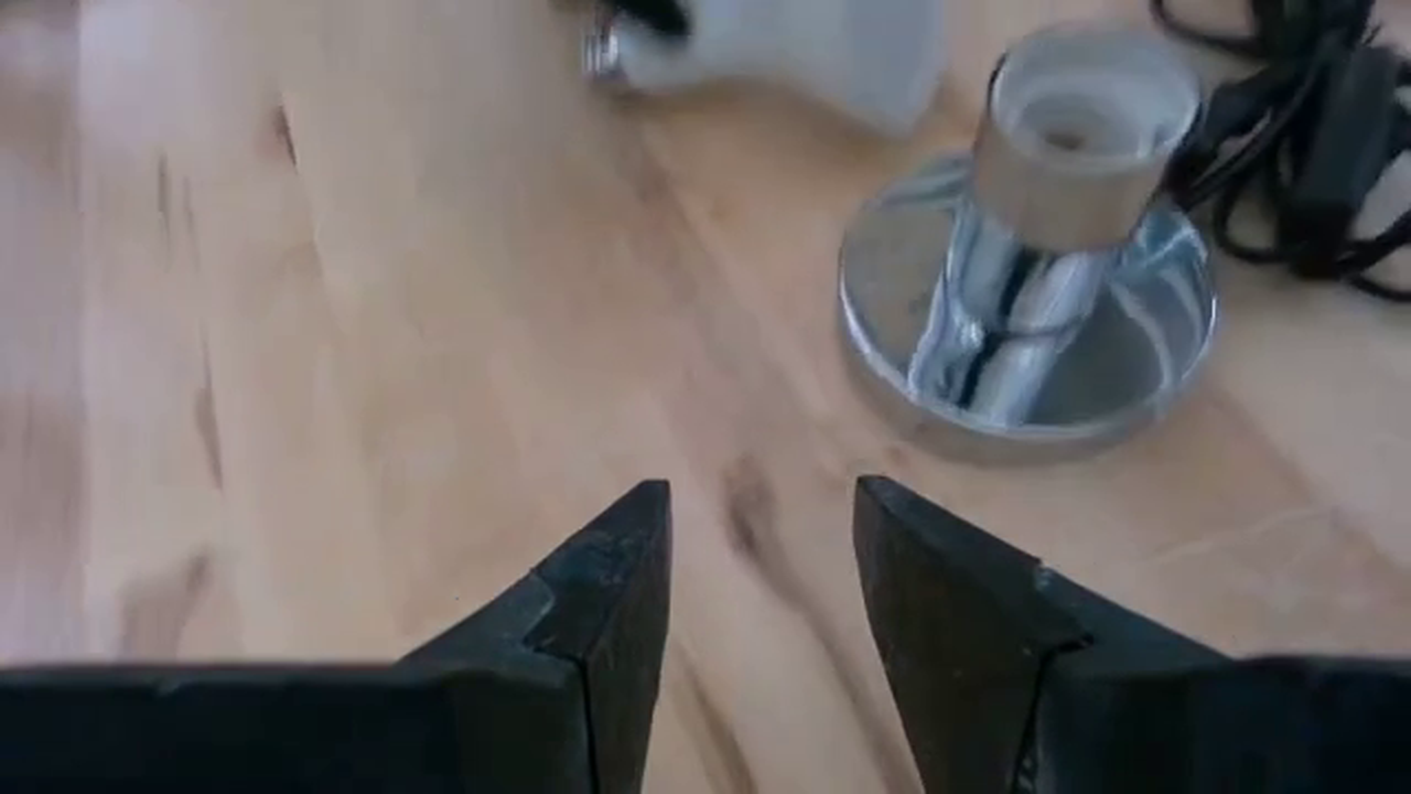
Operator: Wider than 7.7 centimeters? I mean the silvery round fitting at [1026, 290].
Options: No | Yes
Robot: Yes
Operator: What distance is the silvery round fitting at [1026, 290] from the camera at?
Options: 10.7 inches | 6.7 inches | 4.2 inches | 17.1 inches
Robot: 6.7 inches
